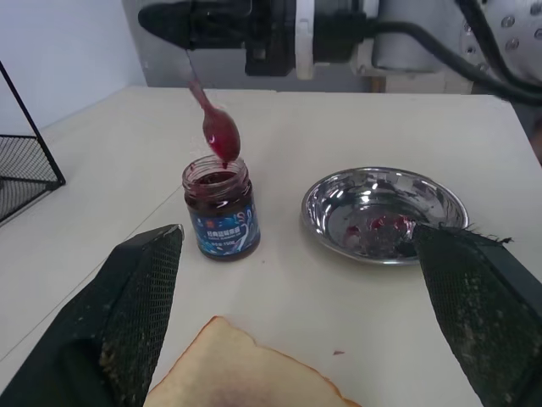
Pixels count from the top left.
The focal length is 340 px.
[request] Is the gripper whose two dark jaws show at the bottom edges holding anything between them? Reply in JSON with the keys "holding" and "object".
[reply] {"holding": false, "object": null}
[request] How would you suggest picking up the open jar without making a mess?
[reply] Grip it gently around its sides and keep it upright so nothing spills from the open top.
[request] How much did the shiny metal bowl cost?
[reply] I can't tell what the bowl cost from a photo.
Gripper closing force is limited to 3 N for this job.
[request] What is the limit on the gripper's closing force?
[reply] The closing force is limited to 3 N.
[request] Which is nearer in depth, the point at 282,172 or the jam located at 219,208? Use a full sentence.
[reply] Depth-wise, of the point at 282,172 and the jam located at 219,208, the nearer is the jam located at 219,208.
